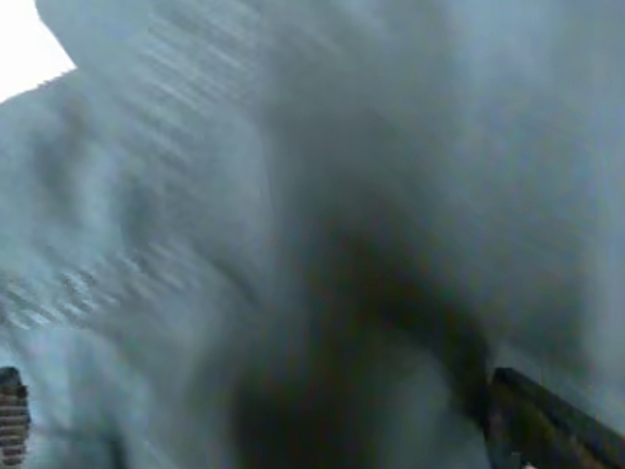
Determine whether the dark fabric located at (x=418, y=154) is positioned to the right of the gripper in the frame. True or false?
True.

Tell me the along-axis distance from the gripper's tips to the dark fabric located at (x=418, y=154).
0.035 m in the pointing direction.

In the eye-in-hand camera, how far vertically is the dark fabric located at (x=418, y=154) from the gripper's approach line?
Looks like 0.030 m up.

